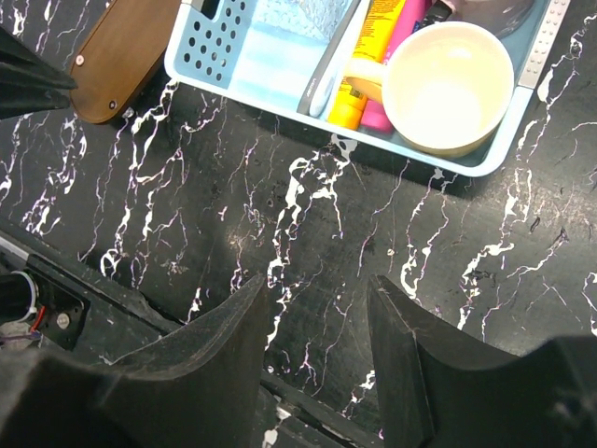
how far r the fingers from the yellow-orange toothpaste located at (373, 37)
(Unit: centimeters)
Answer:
27.7 cm
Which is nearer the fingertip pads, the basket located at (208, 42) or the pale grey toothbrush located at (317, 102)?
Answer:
The pale grey toothbrush
